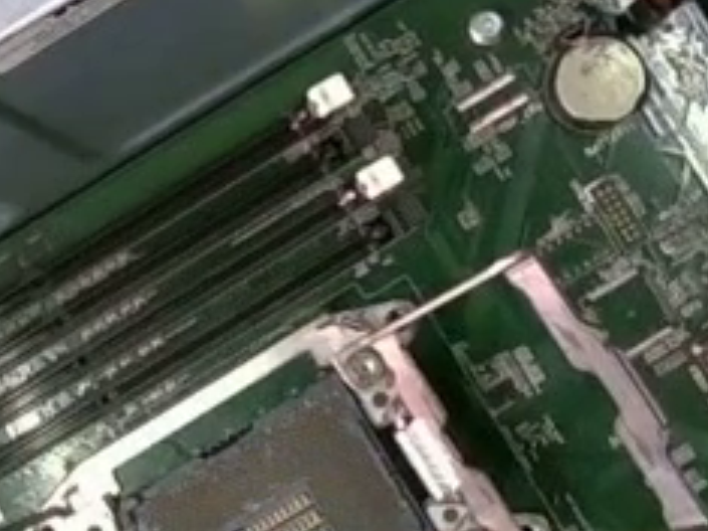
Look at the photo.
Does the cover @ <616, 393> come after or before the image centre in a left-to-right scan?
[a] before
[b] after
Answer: b
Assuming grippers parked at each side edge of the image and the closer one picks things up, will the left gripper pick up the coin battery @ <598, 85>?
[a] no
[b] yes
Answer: a
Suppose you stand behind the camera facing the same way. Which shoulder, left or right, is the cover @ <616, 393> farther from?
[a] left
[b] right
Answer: a
